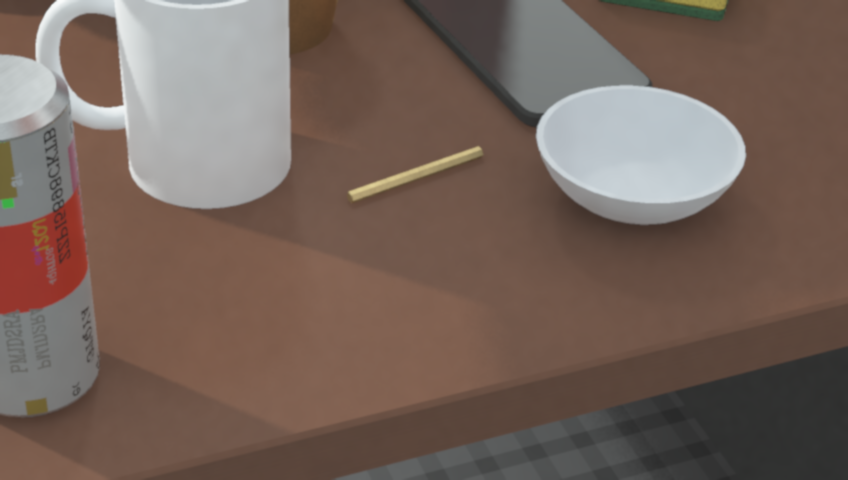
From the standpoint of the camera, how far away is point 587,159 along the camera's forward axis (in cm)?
77.1

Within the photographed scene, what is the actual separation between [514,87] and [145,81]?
19.6 cm

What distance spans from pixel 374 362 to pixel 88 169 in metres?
0.186

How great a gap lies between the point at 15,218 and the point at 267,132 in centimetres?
18.2

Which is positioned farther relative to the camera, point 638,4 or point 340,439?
point 638,4

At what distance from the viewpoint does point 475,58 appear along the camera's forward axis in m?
0.835

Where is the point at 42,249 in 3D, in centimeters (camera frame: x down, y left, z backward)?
(0.3, 13.5, -58.2)

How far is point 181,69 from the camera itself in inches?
27.38

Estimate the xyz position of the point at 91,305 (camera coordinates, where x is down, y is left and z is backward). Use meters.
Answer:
(0.025, 0.126, -0.625)

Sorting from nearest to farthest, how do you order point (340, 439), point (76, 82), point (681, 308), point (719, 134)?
point (340, 439), point (681, 308), point (719, 134), point (76, 82)

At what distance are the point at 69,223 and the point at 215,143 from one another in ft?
0.460

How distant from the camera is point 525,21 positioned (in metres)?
0.866

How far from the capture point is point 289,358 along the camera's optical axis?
2.172 ft

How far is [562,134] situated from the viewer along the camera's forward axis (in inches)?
30.13

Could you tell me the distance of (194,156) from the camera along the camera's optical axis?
28.44 inches

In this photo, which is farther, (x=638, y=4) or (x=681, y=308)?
(x=638, y=4)

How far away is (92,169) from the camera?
76.0cm

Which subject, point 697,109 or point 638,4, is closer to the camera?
point 697,109

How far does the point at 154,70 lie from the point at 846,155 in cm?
33.2

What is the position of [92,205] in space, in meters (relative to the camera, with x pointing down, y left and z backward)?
(-0.015, 0.149, -0.738)

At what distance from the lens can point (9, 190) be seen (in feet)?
1.842

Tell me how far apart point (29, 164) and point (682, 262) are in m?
0.298

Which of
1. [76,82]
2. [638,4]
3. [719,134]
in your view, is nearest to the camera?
[719,134]
